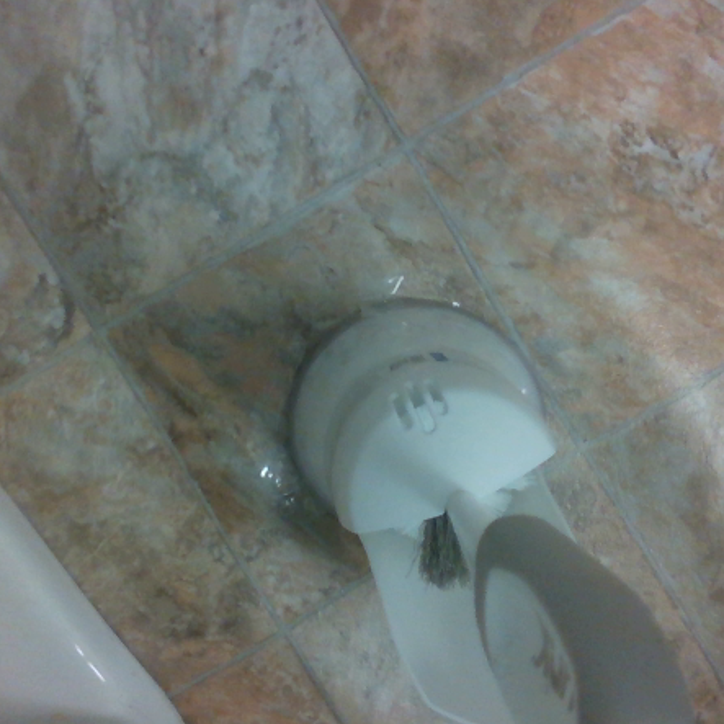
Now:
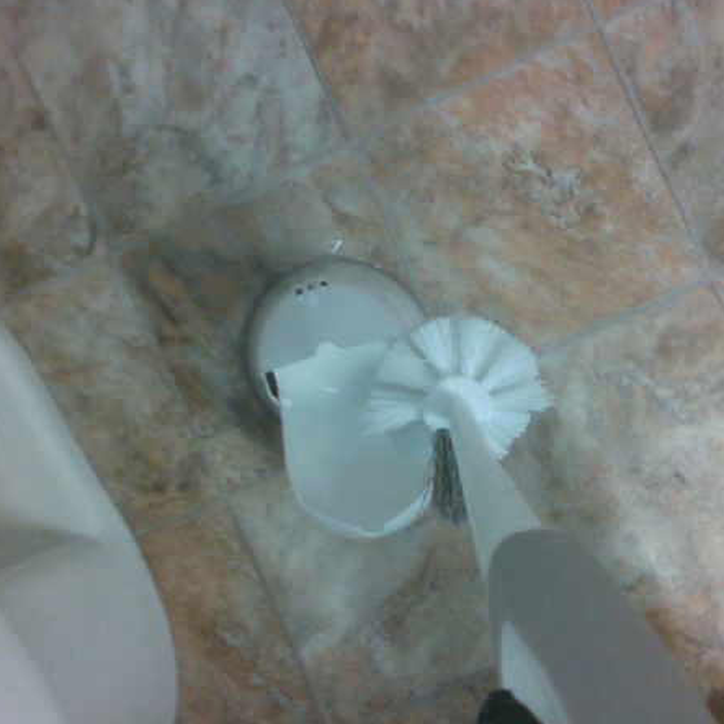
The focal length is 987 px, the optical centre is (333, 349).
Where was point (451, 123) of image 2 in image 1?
[539, 104]
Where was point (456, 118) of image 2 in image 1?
[545, 96]
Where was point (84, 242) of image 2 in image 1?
[58, 322]
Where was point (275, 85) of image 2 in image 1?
[295, 81]
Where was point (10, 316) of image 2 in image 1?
out of view
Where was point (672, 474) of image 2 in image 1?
out of view
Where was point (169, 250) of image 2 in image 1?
[175, 319]
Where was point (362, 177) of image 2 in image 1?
[423, 190]
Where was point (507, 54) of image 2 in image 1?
[603, 0]
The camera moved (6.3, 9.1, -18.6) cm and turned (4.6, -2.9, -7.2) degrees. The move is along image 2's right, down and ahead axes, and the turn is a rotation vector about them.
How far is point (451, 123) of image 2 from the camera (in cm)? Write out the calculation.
Same point in image 1: (539, 104)
Lens distortion: small
With the camera's turn undone = (539, 104) rotated by (-4.6, 2.9, 7.2) degrees = (612, 215)
Shift in x = 612 - 451 = 161 px
Pixels from centre = 612 - 333 = 279 px
Depth = (focal length * move right - pixels from centre * move ahead) / shift = (987 * 6.3 - 279 * (-18.6)) / 161 = (6218.1 - (-5189.4)) / 161 = 11407.5 / 161 = 70.9 cm
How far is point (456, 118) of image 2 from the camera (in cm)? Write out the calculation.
Same point in image 1: (545, 96)
Lens distortion: small
With the camera's turn undone = (545, 96) rotated by (-4.6, 2.9, 7.2) degrees = (619, 207)
Shift in x = 619 - 456 = 163 px
Pixels from centre = 619 - 333 = 286 px
Depth = (focal length * move right - pixels from centre * move ahead) / shift = (987 * 6.3 - 286 * (-18.6)) / 163 = (6218.1 - (-5319.6)) / 163 = 11537.7 / 163 = 70.8 cm
